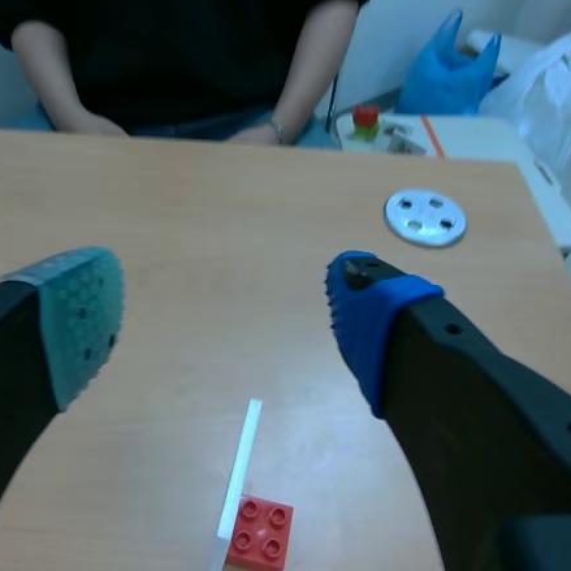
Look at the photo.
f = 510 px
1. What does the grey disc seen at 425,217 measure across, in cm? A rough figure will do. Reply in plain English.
To fit around the grey disc seen at 425,217, the fingers should spread 7 centimeters.
